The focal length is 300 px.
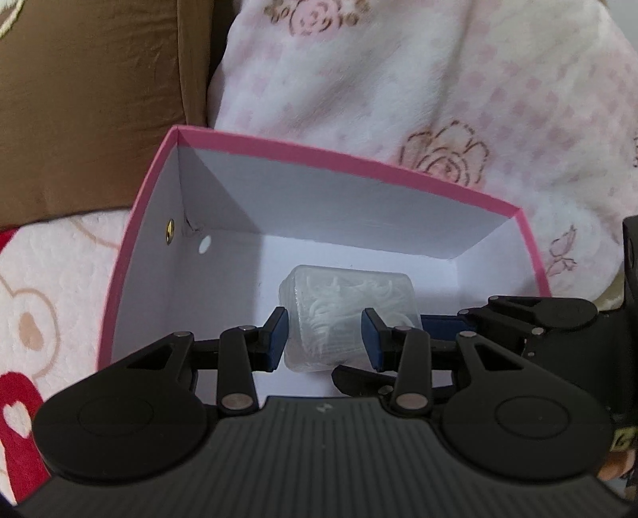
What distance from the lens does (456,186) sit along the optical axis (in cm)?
19.8

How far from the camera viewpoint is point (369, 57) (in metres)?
0.17

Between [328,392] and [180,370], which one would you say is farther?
[328,392]

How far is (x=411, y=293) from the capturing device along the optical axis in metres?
0.18

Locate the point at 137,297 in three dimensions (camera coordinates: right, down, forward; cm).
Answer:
(-9.4, 2.7, 12.9)

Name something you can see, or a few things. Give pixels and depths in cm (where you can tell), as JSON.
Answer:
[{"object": "pink box", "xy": [351, 159], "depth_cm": 17.7}, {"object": "soft blanket", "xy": [60, 279]}, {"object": "clear plastic box", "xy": [343, 315]}]

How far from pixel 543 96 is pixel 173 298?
346mm

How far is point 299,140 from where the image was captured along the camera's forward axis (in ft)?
0.69

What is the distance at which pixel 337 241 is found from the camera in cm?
26.8

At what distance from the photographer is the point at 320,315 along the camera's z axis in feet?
0.49

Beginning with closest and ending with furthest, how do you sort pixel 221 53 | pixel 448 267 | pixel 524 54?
pixel 524 54, pixel 221 53, pixel 448 267

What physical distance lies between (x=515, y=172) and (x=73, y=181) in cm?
38.8

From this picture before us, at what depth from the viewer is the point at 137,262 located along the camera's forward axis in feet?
0.42

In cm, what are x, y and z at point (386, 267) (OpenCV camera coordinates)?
(6.1, 2.2, 27.8)

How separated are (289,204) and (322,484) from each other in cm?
19.3

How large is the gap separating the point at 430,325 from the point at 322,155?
0.416ft

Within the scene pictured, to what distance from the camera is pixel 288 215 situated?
0.23 meters

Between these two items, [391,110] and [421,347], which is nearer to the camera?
[421,347]
